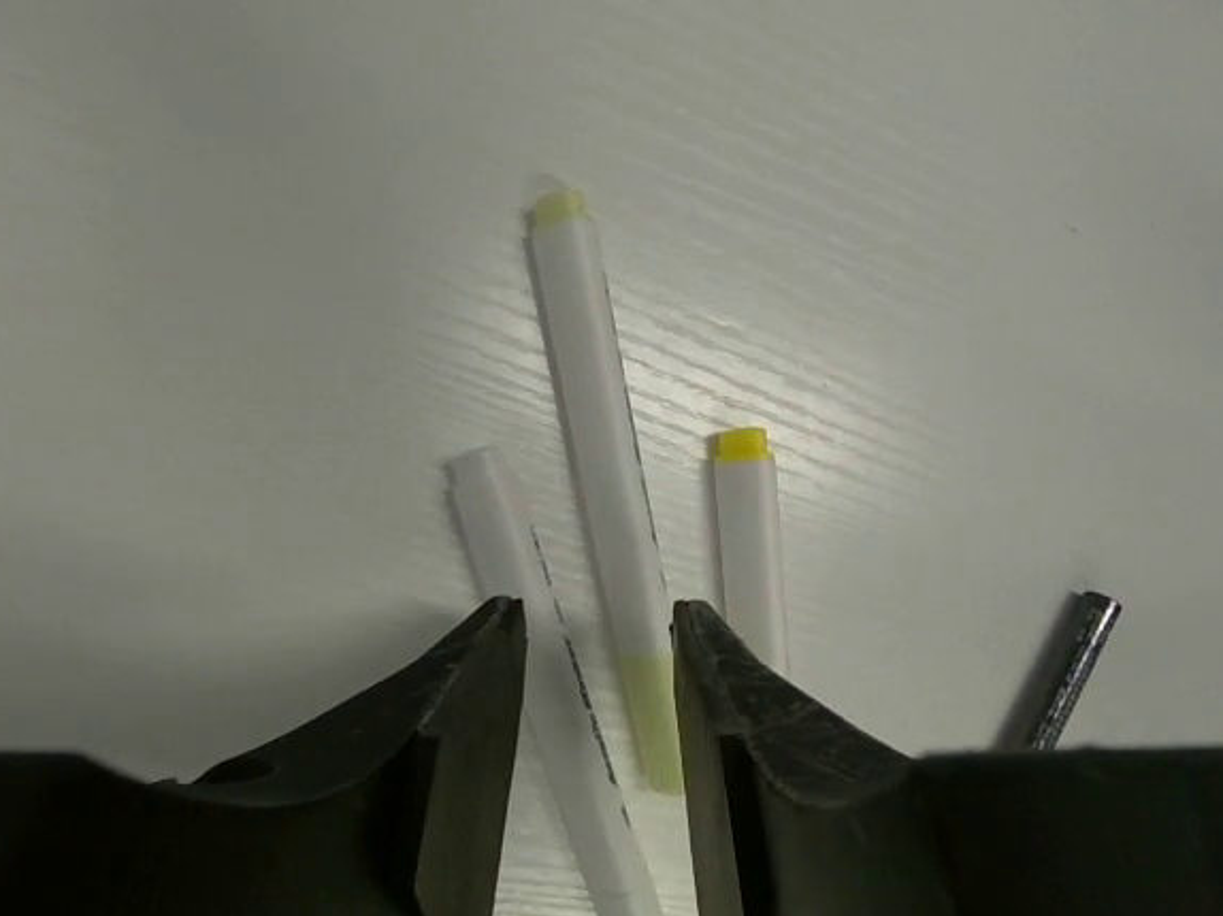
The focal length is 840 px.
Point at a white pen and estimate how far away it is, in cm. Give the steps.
Pixel: (497, 531)
Edge pixels: (537, 745), (596, 725)
Size in the image = sqrt((596 - 537)**2 + (745 - 725)**2) = 62 px
Physical size ~ 1.3 cm
Distance from the camera = focal length * physical size / size in the image = 840 * 1.3 / 62 = 17.6 cm
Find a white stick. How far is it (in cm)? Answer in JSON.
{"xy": [742, 463], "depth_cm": 18.1}
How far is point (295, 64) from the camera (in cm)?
15.3
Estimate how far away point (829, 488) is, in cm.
19.2
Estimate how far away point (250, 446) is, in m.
0.15
